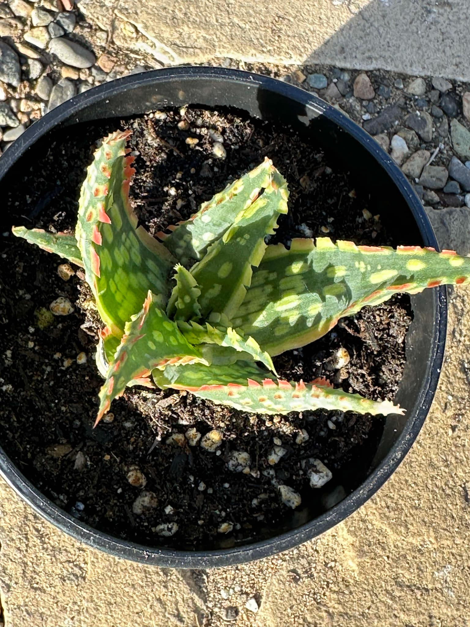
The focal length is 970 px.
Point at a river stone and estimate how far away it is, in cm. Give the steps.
Pixel: (71, 53)
Endpoints: (50, 43), (94, 63)
Apparent span = √((94 - 50)² + (63 - 43)²) = 48 px
Real span ≈ 1.9 cm
Depth = focal length × real span / apparent span = 970 × 1.9 / 48 = 38.4 cm
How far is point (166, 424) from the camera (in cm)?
32.6
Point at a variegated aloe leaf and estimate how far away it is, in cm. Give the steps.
Pixel: (266, 390)
Endpoints: (153, 373), (403, 411)
Apparent span = √((403 - 153)² + (411 - 373)²) = 253 px
Real span ≈ 7.0 cm
Depth = focal length × real span / apparent span = 970 × 7.0 / 253 = 26.8 cm
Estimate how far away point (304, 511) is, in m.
0.32
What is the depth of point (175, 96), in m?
0.33
